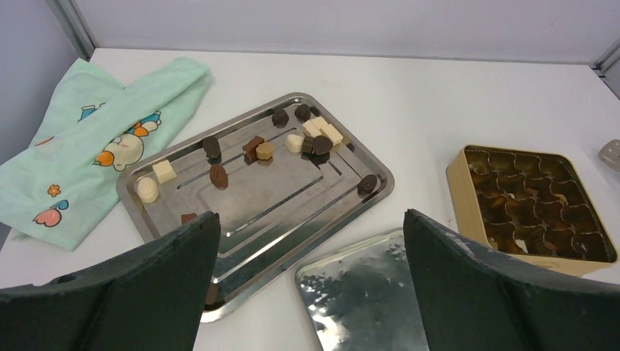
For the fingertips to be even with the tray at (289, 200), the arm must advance 0.187 m.
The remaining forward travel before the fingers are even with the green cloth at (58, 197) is 0.154 m.
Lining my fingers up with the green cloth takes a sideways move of 0.323 m left.
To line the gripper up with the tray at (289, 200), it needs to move 0.034 m left.
